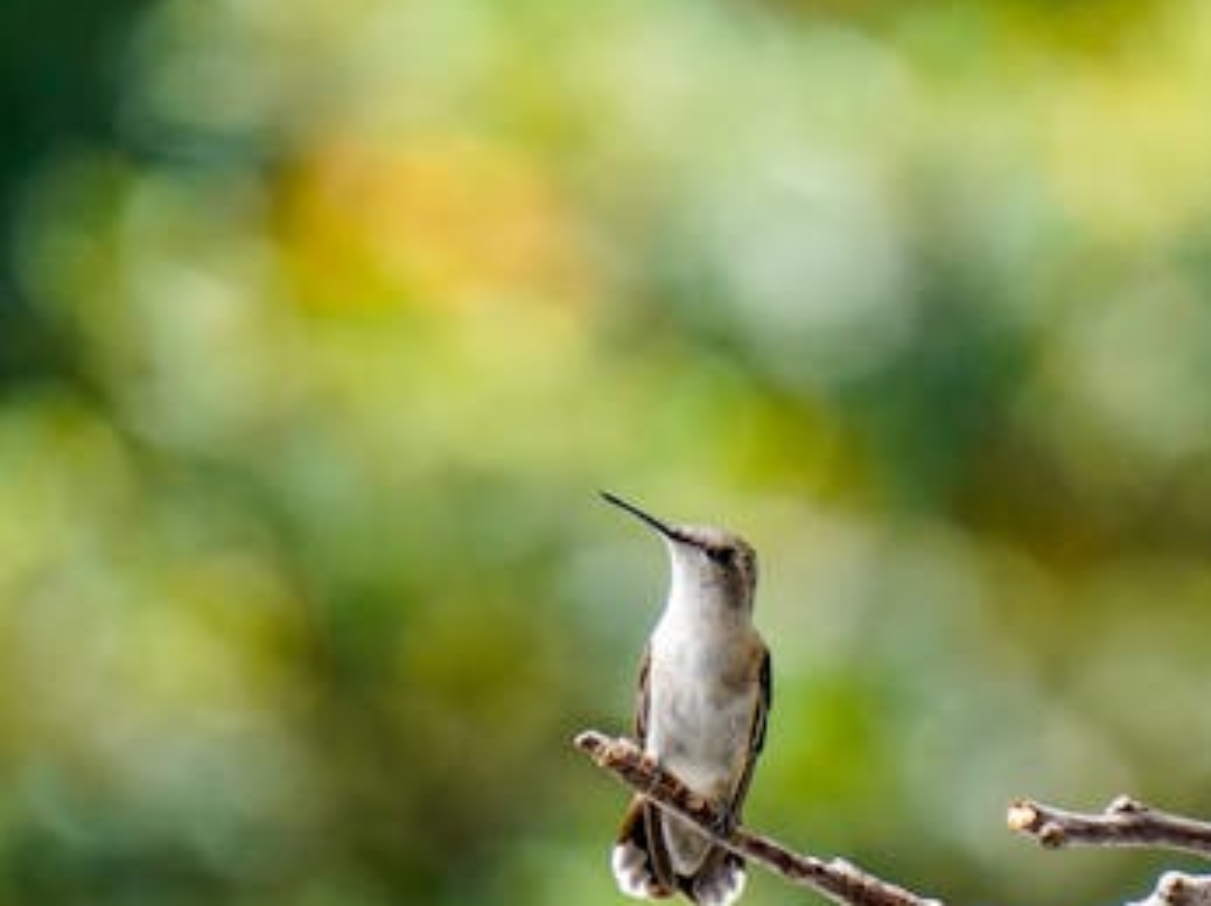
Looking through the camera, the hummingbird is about 0.91m away.
